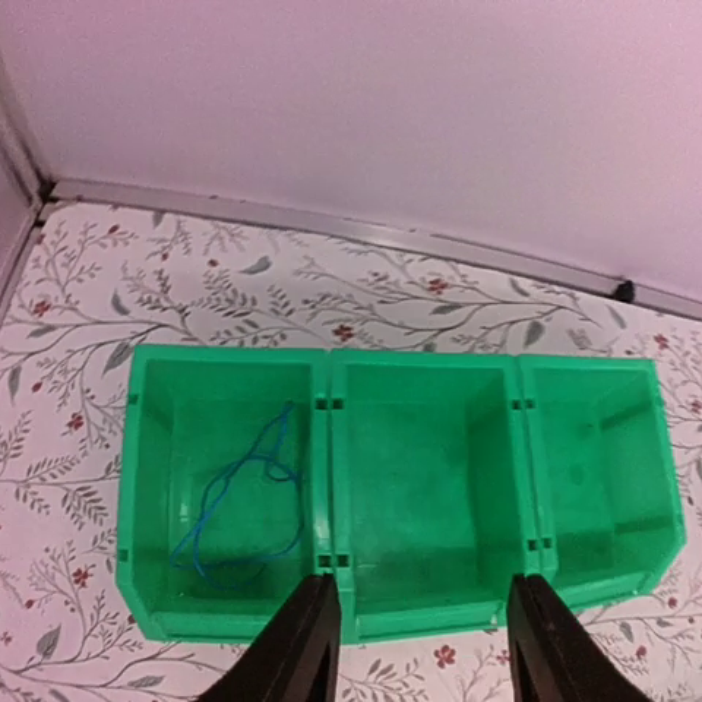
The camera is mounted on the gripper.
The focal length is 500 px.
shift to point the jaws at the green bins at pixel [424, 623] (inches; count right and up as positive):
[0.0, -7.6]
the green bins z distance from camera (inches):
11.0
